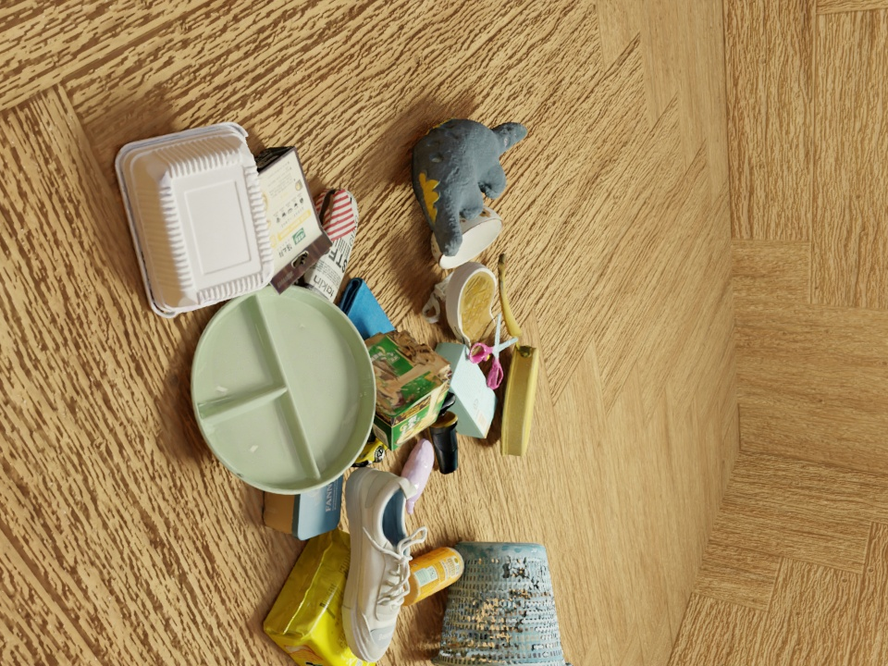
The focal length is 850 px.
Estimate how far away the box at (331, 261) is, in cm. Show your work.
Edge pixels: (344, 189), (320, 295)
Real span across the view ≈ 12.9 cm
Apparent span = √((344 - 320)² + (295 - 189)²) = 109 px
Distance from the camera = focal length · real span / apparent span = 850 · 12.9 / 109 = 100.6 cm
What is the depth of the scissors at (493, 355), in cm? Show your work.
Edge pixels: (501, 315), (492, 390)
Real span across the view ≈ 11.8 cm
Apparent span = √((501 - 492)² + (390 - 315)²) = 76 px
Distance from the camera = focal length · real span / apparent span = 850 · 11.8 / 76 = 132.0 cm
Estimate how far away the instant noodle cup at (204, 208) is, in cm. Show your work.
Edge pixels: (172, 133), (214, 304)
Real span across the view ≈ 16.9 cm
Apparent span = √((214 - 172)² + (304 - 133)²) = 176 px
Distance from the camera = focal length · real span / apparent span = 850 · 16.9 / 176 = 81.6 cm
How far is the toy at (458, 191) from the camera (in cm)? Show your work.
Edge pixels: (526, 127), (438, 245)
Real span across the view ≈ 20.7 cm
Apparent span = √((526 - 438)² + (245 - 127)²) = 147 px
Distance from the camera = focal length · real span / apparent span = 850 · 20.7 / 147 = 119.7 cm
